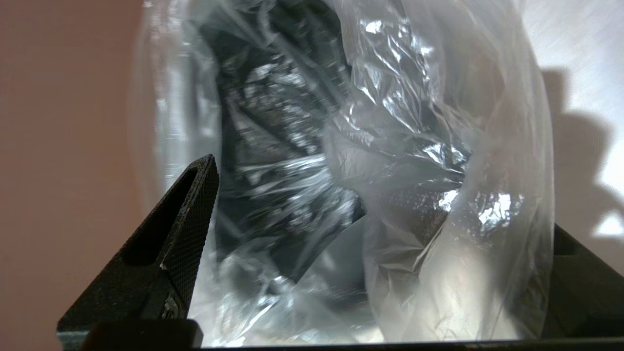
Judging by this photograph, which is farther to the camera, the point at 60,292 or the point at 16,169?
the point at 60,292

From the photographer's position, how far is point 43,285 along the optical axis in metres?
0.549

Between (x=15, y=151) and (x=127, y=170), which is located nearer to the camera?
(x=15, y=151)

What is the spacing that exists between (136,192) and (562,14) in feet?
2.394

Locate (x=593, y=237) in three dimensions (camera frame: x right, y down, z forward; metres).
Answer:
(0.292, 0.063, 0.324)

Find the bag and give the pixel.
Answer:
[438,161]

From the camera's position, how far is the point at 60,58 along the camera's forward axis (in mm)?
507

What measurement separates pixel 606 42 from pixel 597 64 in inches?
0.83

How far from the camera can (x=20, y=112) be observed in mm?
479

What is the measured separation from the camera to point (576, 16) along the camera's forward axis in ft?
1.039

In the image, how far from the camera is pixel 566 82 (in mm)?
325

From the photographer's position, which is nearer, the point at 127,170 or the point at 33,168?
the point at 33,168

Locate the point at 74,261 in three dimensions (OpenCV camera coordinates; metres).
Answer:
(-0.442, 0.155, 0.580)

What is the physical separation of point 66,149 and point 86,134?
0.041 metres

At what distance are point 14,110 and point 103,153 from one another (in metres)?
0.138

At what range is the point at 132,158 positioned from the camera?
2.057 feet

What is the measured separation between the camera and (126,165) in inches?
24.38

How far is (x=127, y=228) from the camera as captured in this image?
646mm
